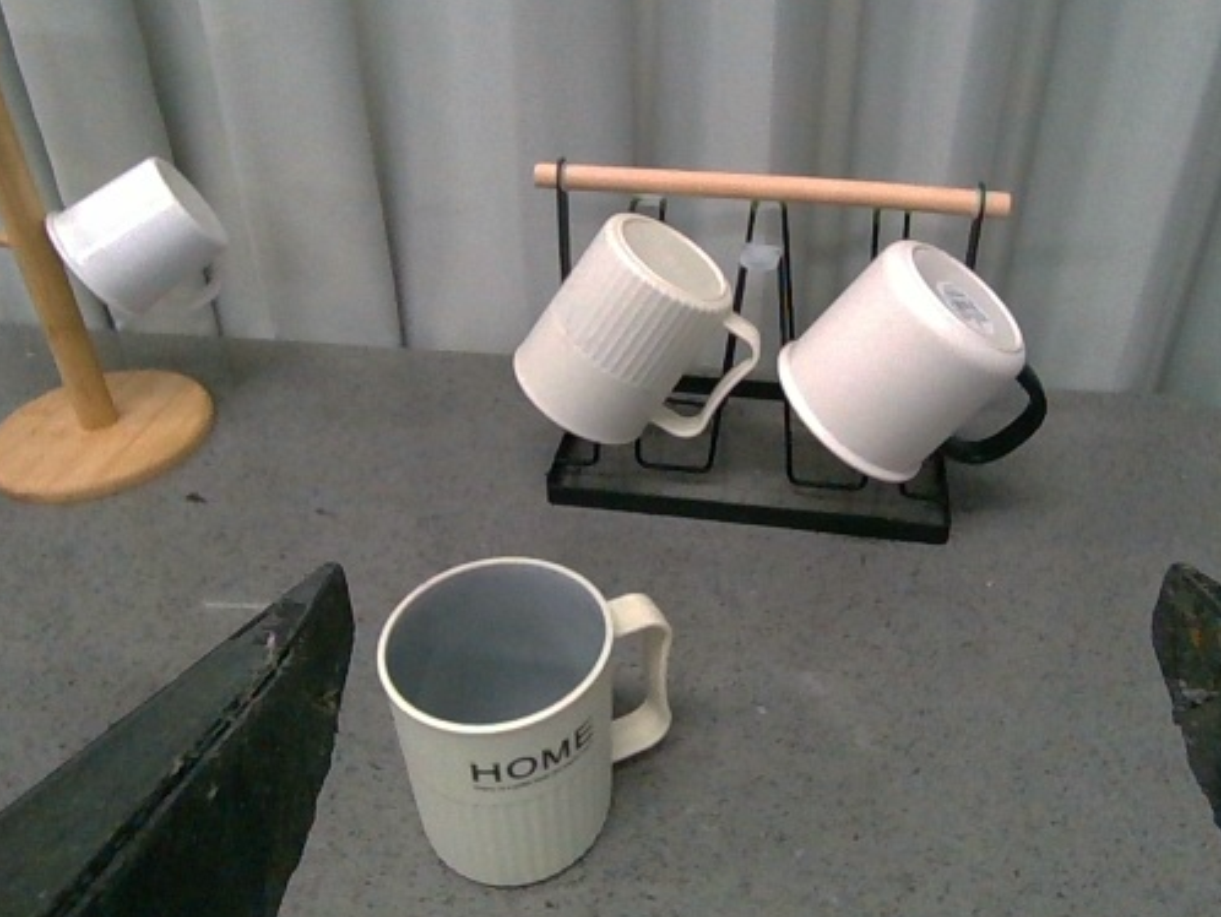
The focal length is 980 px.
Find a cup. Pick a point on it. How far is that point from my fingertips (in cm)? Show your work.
Where the fingertips would meet: at (730, 589), depth ~ 10.0 cm
Cup: at (491, 658), depth ~ 40.8 cm
Ahead = object depth - fingertip depth = 40.8 - 10.0 = 30.8 cm
Right of the fingertips ~ -7.6 cm
Down from the fingertips ~ 9.8 cm
Total distance = sqrt(ahead**2 + right**2 + down**2) = sqrt(30.8**2 + (-7.6)**2 + 9.8**2) = 33.2 cm
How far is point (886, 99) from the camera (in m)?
0.621
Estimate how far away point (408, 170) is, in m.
0.652
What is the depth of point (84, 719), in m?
0.434
